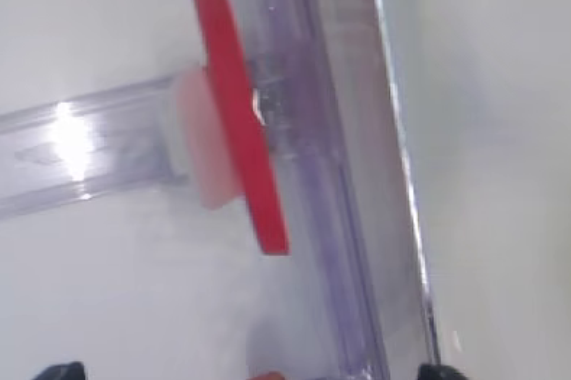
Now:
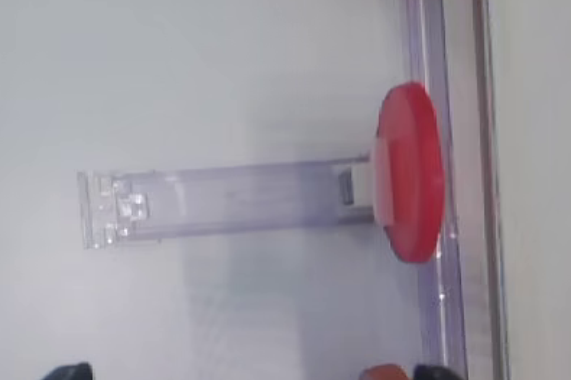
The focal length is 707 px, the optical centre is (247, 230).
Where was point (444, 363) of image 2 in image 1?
[357, 329]
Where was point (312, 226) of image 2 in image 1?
[150, 182]
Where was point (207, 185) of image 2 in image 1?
out of view
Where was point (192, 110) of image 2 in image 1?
out of view
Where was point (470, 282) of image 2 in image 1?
[381, 223]
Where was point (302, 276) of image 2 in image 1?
[149, 251]
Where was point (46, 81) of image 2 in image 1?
out of view
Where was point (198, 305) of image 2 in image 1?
[14, 310]
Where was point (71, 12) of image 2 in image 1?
out of view
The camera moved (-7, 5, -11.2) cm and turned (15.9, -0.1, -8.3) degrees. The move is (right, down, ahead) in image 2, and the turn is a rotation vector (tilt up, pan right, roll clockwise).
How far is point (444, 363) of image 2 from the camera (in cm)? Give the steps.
Same point in image 1: (357, 329)
Lens distortion: small
Without the rotation = (357, 329) rotated by (-15.9, 0.1, 8.3) degrees = (336, 559)
Disparity in y = 559 − 363 = 196 px
Pixels from centre = 559 − 230 = 329 px
Depth = (focal length × move down − pixels from centre × move ahead) / disparity = (707 × 5 − 329 × (-11.2)) / 196 = (3535 − (-3684.8)) / 196 = 7219.8 / 196 = 36.8 cm
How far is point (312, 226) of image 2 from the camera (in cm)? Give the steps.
Same point in image 1: (150, 182)
Lens distortion: small
Without the rotation = (150, 182) rotated by (-15.9, 0.1, 8.3) degrees = (143, 366)
Disparity in x = 143 − 312 = -169 px
Pixels from centre = 143 − 247 = -104 px
Depth = (focal length × move right − pixels from centre × move ahead) / disparity = (707 × (-7) − (-104) × (-11.2)) / (-169) = (-4949 − 1164.8) / (-169) = -6113.8 / (-169) = 36.2 cm
